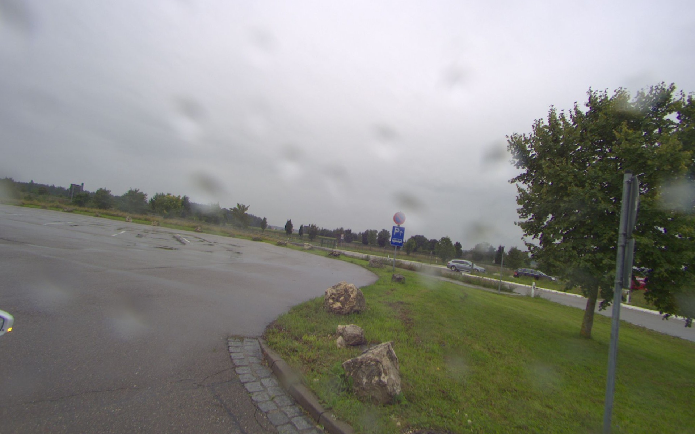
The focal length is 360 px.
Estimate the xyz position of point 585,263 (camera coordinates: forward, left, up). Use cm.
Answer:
(684, -452, -67)

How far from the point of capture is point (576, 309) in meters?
19.7

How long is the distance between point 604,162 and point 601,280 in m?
3.08

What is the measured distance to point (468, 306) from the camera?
9284 mm

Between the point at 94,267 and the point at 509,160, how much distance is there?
9813 millimetres

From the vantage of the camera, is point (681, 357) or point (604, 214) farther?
point (681, 357)

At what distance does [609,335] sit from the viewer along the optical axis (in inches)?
413

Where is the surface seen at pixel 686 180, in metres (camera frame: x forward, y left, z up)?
(6.48, -6.11, 0.81)

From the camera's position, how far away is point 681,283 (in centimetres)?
633

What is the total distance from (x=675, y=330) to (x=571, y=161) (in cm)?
1442

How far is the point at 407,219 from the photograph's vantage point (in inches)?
677

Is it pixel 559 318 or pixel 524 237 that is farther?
pixel 559 318

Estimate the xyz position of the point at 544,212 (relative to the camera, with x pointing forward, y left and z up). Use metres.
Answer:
(8.64, -4.73, 0.34)

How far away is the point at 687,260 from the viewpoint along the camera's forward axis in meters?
6.15

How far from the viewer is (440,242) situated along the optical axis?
61.8m

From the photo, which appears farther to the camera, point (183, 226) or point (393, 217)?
point (183, 226)

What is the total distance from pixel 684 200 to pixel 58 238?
1762 cm

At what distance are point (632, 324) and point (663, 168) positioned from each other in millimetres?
12331

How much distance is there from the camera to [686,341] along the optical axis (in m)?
12.9

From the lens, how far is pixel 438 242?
6272cm

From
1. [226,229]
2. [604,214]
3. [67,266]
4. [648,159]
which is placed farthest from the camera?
[226,229]

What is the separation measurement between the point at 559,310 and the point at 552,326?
918cm

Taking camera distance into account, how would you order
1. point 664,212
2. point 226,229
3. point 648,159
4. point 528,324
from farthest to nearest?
point 226,229 → point 528,324 → point 648,159 → point 664,212
